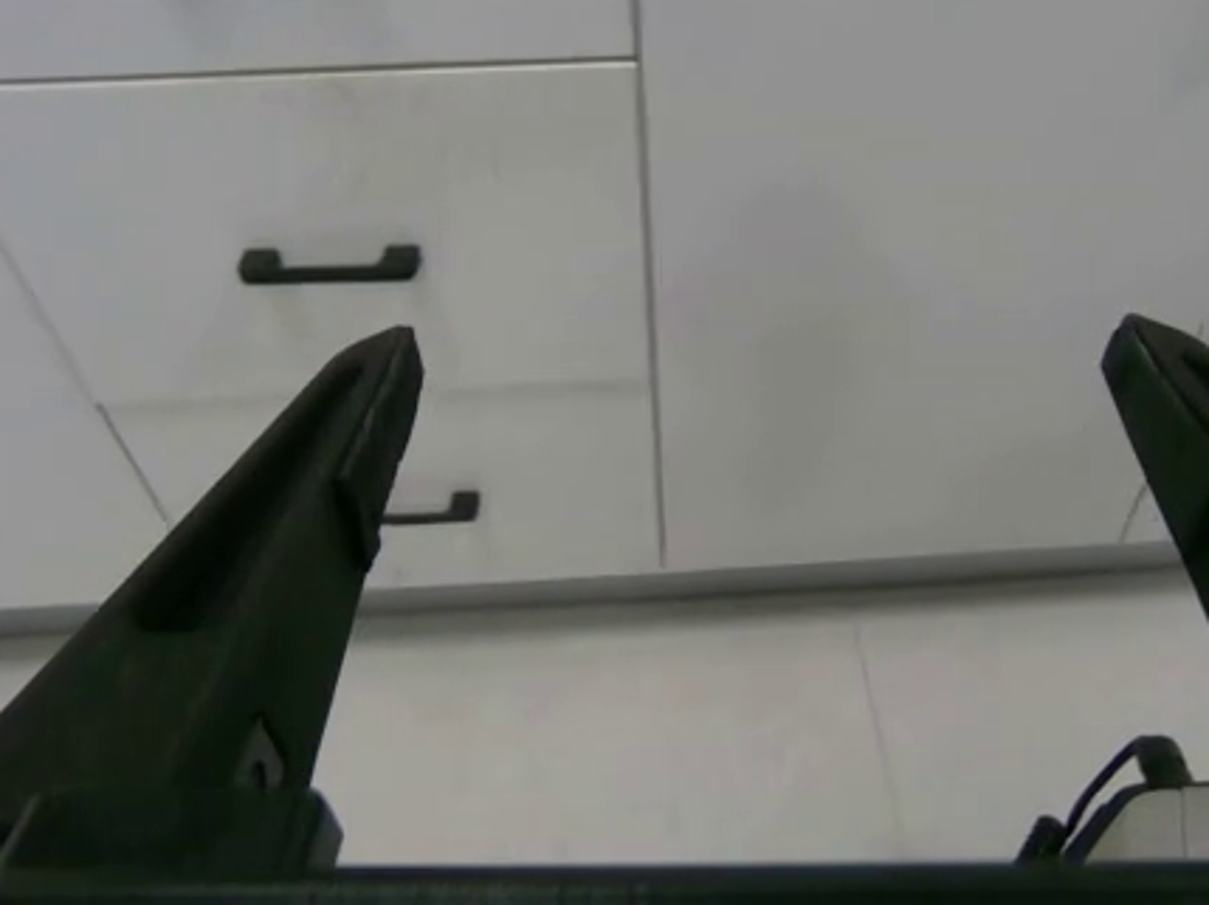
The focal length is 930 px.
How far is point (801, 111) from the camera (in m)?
0.52
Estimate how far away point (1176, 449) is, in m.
0.11
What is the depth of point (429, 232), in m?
0.55
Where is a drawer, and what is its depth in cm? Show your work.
Pixel: (147, 176)
Edges: (7, 247), (638, 222)
Size in the image = sqrt((638 - 7)**2 + (247 - 222)**2) = 631 px
Actual size ~ 37.6 cm
Depth = focal length * actual size / size in the image = 930 * 37.6 / 631 = 55.4 cm
